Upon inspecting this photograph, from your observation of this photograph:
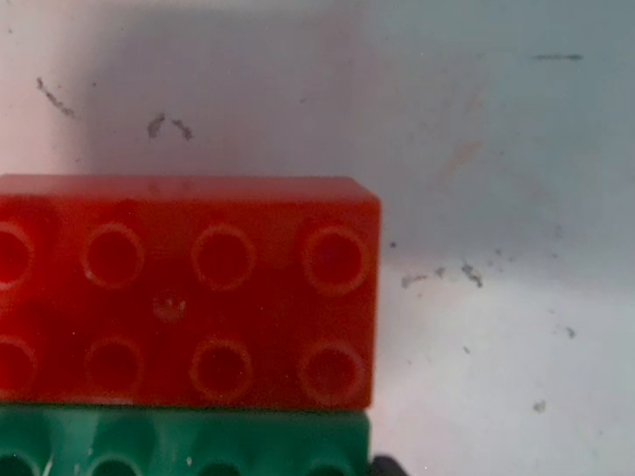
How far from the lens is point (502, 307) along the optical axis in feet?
0.479

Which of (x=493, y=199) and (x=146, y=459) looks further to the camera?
(x=493, y=199)

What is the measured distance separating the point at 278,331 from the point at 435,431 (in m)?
0.074

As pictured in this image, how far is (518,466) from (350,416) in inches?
3.02

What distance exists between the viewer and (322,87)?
0.124 metres

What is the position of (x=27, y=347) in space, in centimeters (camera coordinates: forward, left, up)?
(8.0, 4.1, -1.5)

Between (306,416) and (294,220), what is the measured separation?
2.7 cm

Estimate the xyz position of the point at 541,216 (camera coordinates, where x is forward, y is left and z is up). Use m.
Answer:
(0.141, -0.045, 0.006)

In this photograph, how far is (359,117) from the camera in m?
0.128

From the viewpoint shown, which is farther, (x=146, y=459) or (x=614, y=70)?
(x=614, y=70)

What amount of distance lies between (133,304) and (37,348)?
0.016m

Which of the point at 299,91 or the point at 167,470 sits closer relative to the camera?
the point at 167,470

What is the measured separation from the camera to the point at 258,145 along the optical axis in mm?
125

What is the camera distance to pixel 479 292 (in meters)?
0.144

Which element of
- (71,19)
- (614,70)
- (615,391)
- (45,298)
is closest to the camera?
(45,298)

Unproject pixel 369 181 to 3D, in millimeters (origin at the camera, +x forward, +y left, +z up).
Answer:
(132, -10, 12)

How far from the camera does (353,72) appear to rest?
12.5 centimetres

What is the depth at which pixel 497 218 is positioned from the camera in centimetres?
14.0

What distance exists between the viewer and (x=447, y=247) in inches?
5.49

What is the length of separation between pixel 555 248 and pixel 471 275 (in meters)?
0.018

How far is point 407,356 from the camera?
0.476ft

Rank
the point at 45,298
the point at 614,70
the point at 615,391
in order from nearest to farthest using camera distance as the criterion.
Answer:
the point at 45,298 → the point at 614,70 → the point at 615,391

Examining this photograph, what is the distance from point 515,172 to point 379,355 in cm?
4.7
